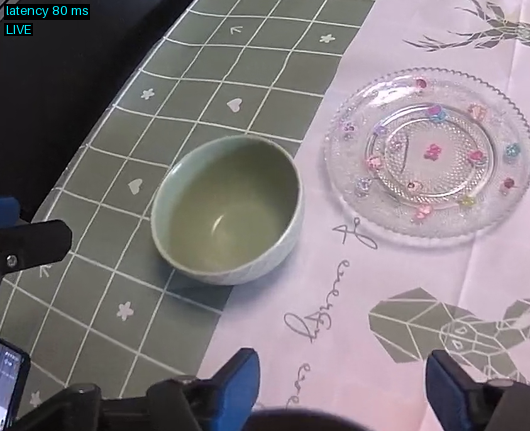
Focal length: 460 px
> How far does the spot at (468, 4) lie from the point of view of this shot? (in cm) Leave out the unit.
40.1
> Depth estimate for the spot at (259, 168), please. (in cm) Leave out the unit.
31.9
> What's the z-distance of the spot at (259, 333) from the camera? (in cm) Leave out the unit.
29.9
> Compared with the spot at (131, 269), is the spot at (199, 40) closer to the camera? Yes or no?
No.
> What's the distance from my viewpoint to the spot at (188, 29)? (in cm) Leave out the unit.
48.5
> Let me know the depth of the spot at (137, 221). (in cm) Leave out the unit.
37.2
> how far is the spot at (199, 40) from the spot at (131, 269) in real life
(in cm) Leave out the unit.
25.5
